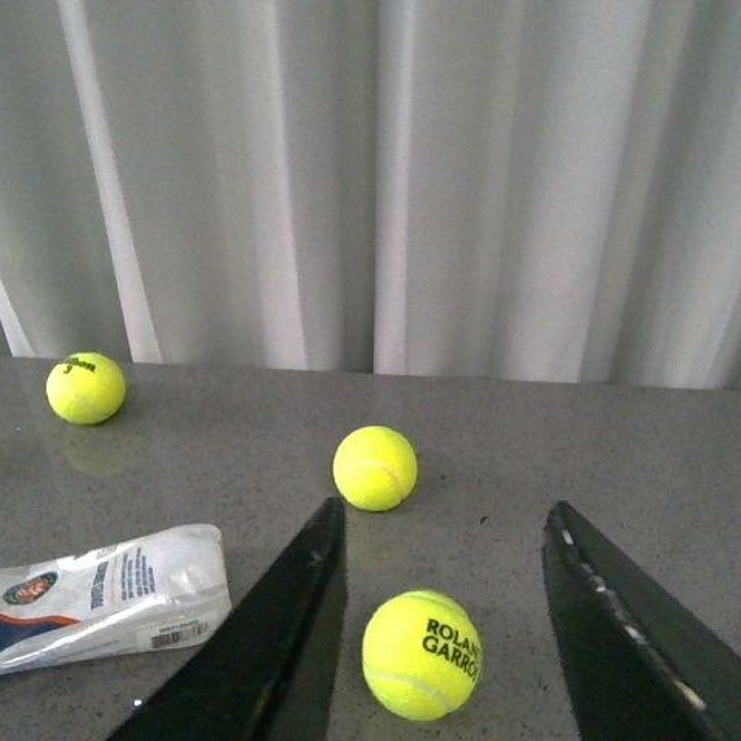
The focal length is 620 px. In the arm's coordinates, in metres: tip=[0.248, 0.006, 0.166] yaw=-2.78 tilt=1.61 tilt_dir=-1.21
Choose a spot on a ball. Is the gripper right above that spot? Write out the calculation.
Ball: at (422, 649)
Spot straight below the gripper: below the picture
Gap right in the picture ≈ 0.008 m
Gap up in the picture ≈ 0.142 m
Picture right, in the arm's axes = (cos(yaw), sin(yaw)) = (cos(-2.78), sin(-2.78)) = (-0.935, -0.354)
Picture up, in the arm's axes = (-sin(yaw), cos(yaw)) = (0.354, -0.935)
Move = gap right * picture right + gap up * picture up = 0.008 * (-0.935, -0.354) + 0.142 * (0.354, -0.935) = (0.043, -0.136) m
Target = tip + move = (0.248, 0.006) + (0.043, -0.136) = (0.291, -0.130) m
Length of the move = sqrt(0.043^2 + (-0.136)^2) = 0.143 m
Lined up (within 0.02 m)? 0.143 >= 0.02, so no
